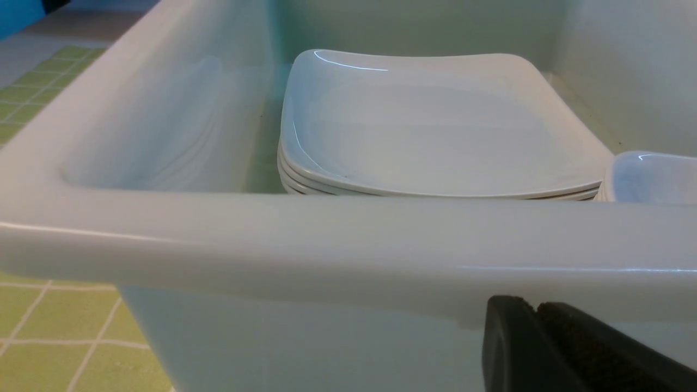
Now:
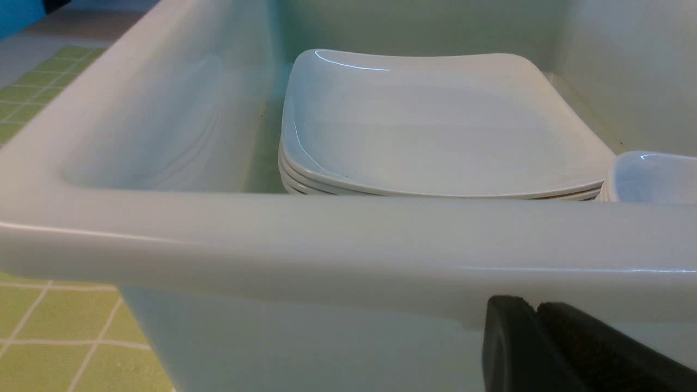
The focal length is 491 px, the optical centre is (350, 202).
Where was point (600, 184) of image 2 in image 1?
[598, 184]
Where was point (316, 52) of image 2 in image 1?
[315, 52]
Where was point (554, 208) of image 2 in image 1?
[549, 207]
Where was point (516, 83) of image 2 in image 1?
[515, 83]
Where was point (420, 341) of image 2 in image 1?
[417, 339]
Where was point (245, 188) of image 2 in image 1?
[244, 188]
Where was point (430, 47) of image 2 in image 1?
[429, 47]
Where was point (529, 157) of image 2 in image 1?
[527, 157]
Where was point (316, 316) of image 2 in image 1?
[314, 314]
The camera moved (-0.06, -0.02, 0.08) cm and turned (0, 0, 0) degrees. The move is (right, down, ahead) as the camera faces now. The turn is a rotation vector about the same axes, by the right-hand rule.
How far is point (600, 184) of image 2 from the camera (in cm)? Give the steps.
Same point in image 1: (598, 184)
Lens distortion: small
With the camera's turn undone = (598, 184) rotated by (0, 0, 0) degrees = (598, 184)
Shift in x = 598 − 600 = -2 px, too small to triangulate
Estimated depth ≈ 31.4 cm
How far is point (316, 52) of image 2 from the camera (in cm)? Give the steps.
Same point in image 1: (315, 52)
Lens distortion: small
With the camera's turn undone = (315, 52) rotated by (0, 0, 0) degrees = (315, 52)
Shift in x = 315 − 316 = -1 px, too small to triangulate
Estimated depth ≈ 49.7 cm
